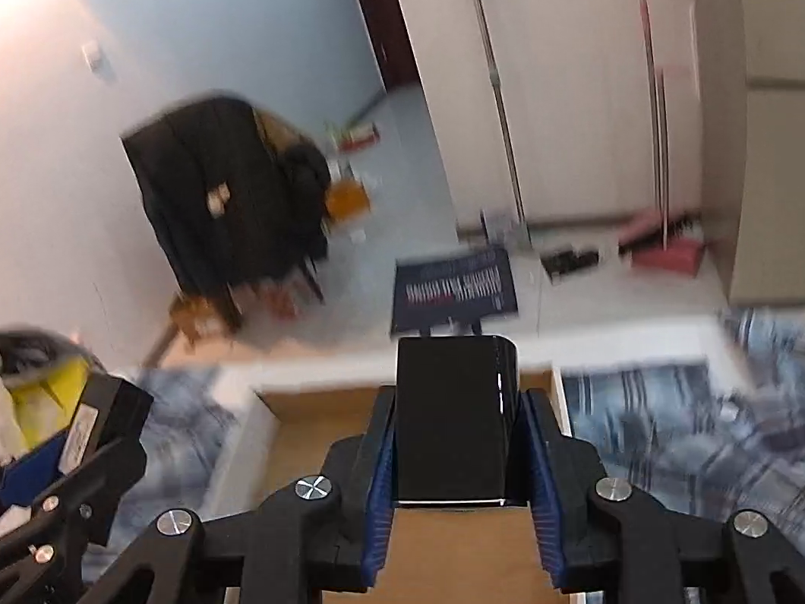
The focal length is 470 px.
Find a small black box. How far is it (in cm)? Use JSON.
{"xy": [456, 388], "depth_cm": 10.8}
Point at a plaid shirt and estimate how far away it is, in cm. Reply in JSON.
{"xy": [776, 450], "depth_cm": 23.0}
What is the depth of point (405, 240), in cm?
199.2
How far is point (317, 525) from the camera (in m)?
0.068
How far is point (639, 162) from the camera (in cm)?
150.2
